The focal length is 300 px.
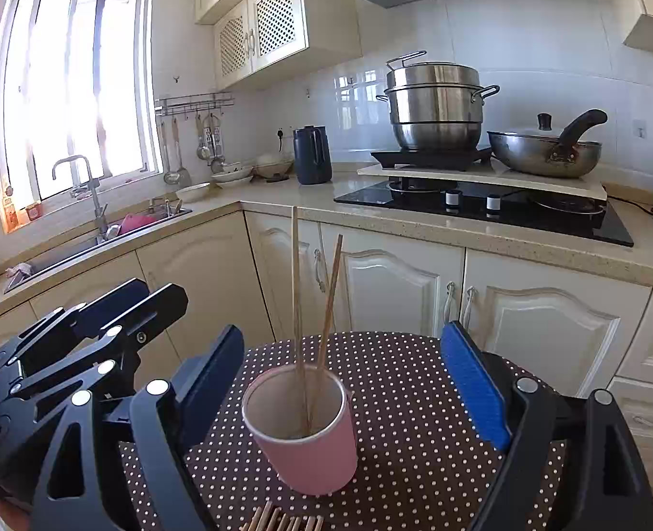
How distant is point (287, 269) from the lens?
102.8cm

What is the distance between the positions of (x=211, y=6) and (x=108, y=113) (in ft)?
2.444

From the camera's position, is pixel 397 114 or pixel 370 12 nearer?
pixel 397 114

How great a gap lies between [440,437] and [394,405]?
0.226ft

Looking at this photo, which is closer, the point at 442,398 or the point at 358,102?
the point at 442,398

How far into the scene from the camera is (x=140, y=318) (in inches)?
4.70

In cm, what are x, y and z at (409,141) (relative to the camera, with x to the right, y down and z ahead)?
(22.6, -33.9, 74.0)

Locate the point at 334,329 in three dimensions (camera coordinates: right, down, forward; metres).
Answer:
(0.024, 0.215, 0.979)

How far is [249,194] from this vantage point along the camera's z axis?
1.155 metres

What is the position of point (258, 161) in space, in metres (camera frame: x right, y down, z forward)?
(-0.374, -0.556, 1.506)

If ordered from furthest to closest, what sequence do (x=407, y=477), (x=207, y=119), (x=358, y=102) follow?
(x=207, y=119) → (x=358, y=102) → (x=407, y=477)

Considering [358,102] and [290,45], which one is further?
[358,102]

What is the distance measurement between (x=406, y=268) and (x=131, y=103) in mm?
1540

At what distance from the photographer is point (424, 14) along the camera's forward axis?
0.795 m

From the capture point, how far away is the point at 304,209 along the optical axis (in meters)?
0.822

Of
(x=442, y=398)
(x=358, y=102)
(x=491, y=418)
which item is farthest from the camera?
(x=358, y=102)

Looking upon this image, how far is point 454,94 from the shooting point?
23.96 inches

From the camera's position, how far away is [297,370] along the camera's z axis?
0.239 metres

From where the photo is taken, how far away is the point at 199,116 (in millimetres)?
1340

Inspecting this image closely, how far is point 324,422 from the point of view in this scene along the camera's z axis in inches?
9.14

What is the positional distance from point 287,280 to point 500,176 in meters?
0.773

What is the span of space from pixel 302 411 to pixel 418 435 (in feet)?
0.428

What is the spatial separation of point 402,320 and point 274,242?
514mm
